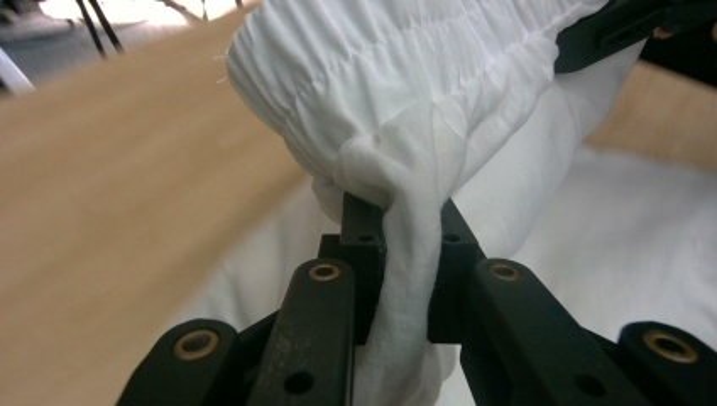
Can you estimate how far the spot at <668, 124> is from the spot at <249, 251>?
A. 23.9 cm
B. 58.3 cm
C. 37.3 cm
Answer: C
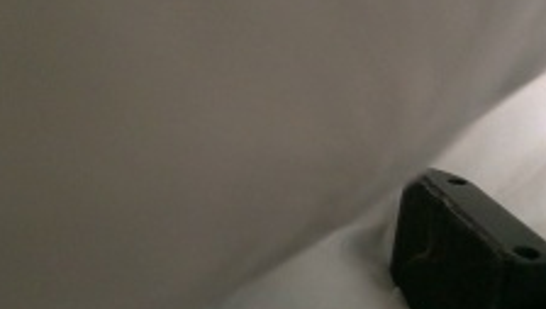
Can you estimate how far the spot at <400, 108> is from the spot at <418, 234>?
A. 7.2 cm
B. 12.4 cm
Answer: A
